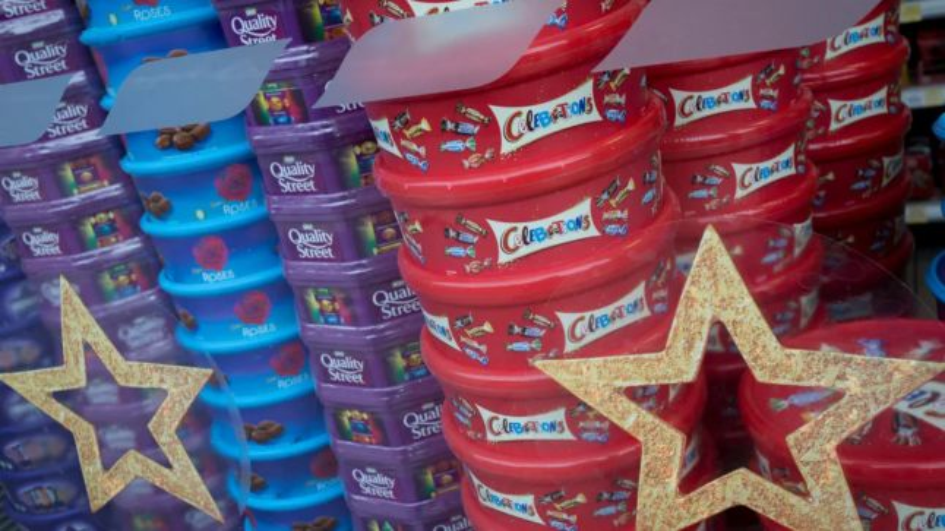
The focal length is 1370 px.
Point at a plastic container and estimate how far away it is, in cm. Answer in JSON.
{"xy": [533, 206], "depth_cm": 131.4}
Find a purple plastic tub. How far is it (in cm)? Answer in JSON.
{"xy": [97, 274], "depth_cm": 184.7}
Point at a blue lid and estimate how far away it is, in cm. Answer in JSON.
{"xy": [148, 28], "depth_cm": 167.6}
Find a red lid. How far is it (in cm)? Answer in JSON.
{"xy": [531, 174], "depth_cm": 129.5}
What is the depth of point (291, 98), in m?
1.632
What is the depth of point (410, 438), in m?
1.785
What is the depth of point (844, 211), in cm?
178.9
